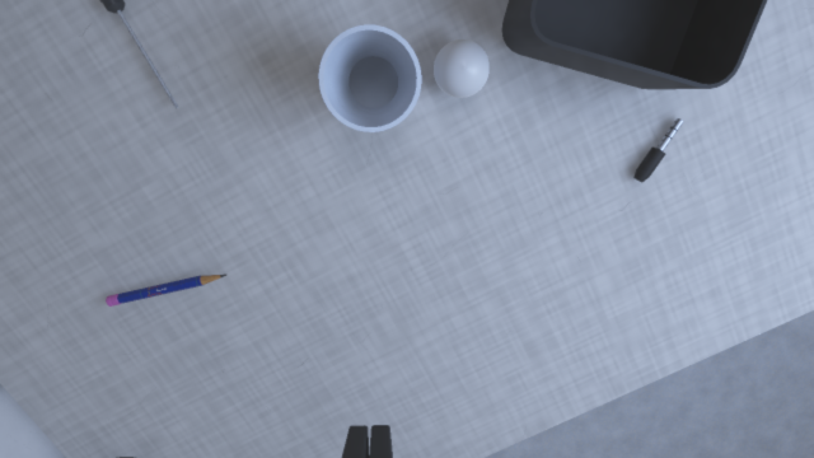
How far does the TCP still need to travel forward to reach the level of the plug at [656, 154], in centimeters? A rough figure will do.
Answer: About 27 cm
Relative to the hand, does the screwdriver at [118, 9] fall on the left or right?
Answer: Left
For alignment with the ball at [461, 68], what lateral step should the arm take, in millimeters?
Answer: Right 56 mm
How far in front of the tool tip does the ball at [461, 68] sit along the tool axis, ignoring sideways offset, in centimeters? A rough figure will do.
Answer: About 23 cm
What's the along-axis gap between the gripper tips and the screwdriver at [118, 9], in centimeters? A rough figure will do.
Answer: About 26 cm
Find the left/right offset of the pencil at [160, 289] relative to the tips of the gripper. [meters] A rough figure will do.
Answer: Left 0.20 m
